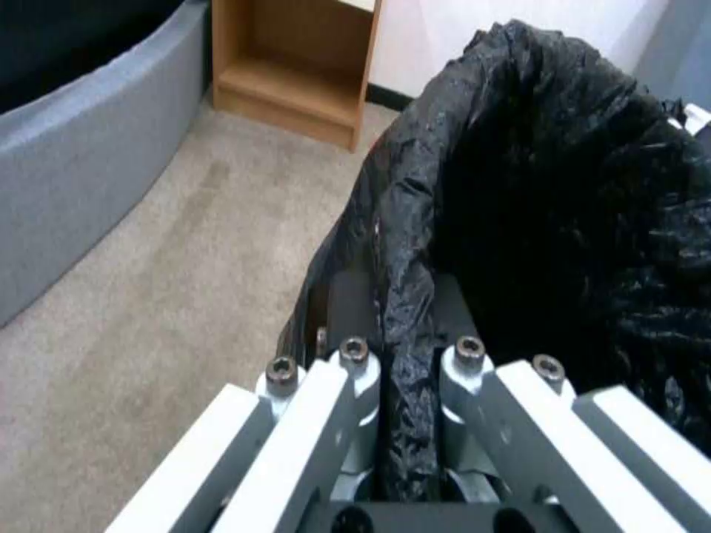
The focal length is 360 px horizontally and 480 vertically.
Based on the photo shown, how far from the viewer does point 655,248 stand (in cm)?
18.8

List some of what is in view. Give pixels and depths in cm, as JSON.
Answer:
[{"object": "bin", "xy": [563, 207], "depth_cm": 19.8}]

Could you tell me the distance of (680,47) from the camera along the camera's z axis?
99.6 cm

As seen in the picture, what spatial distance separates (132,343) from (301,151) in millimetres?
560

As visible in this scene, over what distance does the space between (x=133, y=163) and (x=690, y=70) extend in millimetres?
1398

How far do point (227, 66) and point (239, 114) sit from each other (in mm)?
103

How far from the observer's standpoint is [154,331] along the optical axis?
1.743ft

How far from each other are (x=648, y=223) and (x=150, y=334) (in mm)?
574

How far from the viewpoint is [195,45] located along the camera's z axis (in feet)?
2.813

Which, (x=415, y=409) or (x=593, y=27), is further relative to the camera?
(x=593, y=27)

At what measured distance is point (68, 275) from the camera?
0.553 m

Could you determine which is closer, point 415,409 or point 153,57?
point 415,409

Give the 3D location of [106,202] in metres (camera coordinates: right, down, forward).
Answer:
(-0.419, -0.079, 0.598)

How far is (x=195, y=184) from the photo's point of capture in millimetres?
762

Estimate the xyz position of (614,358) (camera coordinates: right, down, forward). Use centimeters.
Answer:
(14.6, 4.0, 20.3)

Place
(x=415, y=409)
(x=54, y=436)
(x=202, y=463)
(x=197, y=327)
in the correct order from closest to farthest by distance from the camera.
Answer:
1. (x=202, y=463)
2. (x=415, y=409)
3. (x=54, y=436)
4. (x=197, y=327)

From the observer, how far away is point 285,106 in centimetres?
97.2

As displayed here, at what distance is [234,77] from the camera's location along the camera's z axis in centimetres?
97.2
